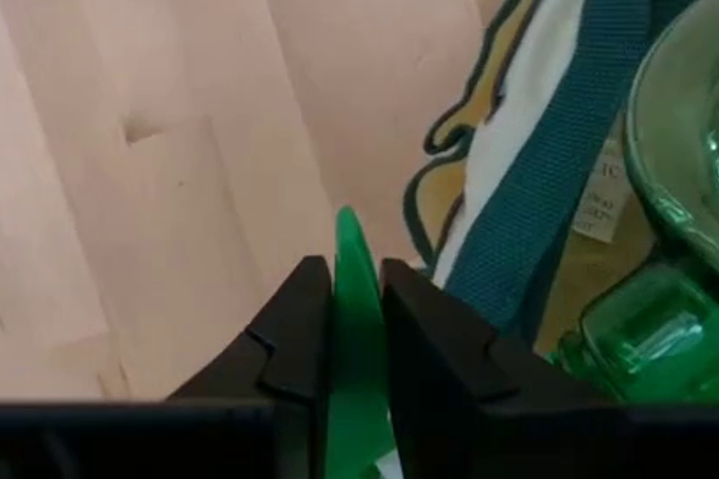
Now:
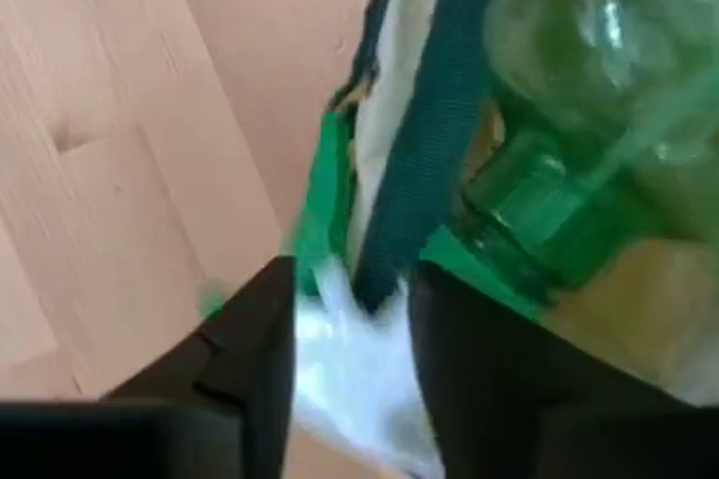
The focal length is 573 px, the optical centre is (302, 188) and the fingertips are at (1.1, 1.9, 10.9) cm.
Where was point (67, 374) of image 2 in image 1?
[114, 357]
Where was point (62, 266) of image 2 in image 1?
[120, 253]
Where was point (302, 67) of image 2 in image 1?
[376, 76]
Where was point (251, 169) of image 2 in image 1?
[314, 174]
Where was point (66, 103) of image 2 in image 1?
[139, 94]
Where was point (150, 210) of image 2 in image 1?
[210, 206]
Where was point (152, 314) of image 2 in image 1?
[203, 309]
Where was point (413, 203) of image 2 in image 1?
[515, 232]
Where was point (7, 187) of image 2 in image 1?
[75, 172]
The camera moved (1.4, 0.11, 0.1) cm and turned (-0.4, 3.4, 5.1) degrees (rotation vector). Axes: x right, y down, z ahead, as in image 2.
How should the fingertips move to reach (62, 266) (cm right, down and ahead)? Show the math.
Match in image 1: (120, 253)
Lens distortion: small
With the camera's turn undone = (120, 253) rotated by (0.4, -3.4, -5.1) degrees = (89, 268)
Disparity in x = 89 - 62 = 27 px
Pixels from centre = 89 - 302 = -213 px
Depth = (focal length * move right - pixels from centre * move ahead) / disparity = (573 * 1.4 - (-213) * 0.1) / 27 = (802.2 - (-21.3)) / 27 = 823.5 / 27 = 30.5 cm
Right of the camera = (x - centre x) * depth / focal length = (62 - 302) * 30.5 / 573 = -12.8 cm
Down from the camera = (y - centre y) * depth / focal length = (266 - 188) * 30.5 / 573 = 4.2 cm
Offset = (right, down, depth) - fingertips = (-12.8, 4.2, 30.5) - (1.1, 1.9, 10.9) = (-13.9, 2.3, 19.6) cm
Is that point where the fingertips would close? no
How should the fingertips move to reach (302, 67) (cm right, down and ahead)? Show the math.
Match in image 1: (376, 76)
Lens distortion: small
With the camera's turn undone = (376, 76) rotated by (0.4, -3.4, -5.1) degrees = (331, 68)
Disparity in x = 331 - 302 = 29 px
Pixels from centre = 331 - 302 = 29 px
Depth = (focal length * move right - pixels from centre * move ahead) / disparity = (573 * 1.4 - 29 * 0.1) / 29 = (802.2 - 2.9) / 29 = 799.3 / 29 = 27.6 cm
Right of the camera = (x - centre x) * depth / focal length = (302 - 302) * 27.6 / 573 = 0.0 cm
Down from the camera = (y - centre y) * depth / focal length = (67 - 188) * 27.6 / 573 = -5.8 cm
Offset = (right, down, depth) - fingertips = (0.0, -5.8, 27.6) - (1.1, 1.9, 10.9) = (-1.1, -7.7, 16.7) cm
Is that point where the fingertips would close? no
